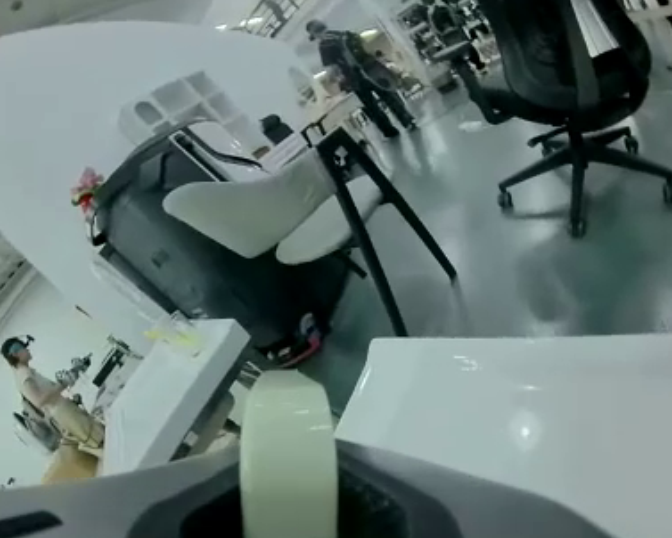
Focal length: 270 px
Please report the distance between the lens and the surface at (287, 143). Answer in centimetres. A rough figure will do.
The camera is 238 centimetres from the surface at (287, 143).
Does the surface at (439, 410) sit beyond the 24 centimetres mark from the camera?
No
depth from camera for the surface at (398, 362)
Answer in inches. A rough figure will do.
Somewhere near 9 inches.
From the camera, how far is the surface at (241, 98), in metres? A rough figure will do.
Roughly 2.67 metres.
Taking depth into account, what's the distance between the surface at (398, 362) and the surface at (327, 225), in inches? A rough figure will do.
Straight line: 24 inches.
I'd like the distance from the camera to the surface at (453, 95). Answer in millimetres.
3257 millimetres, roughly.
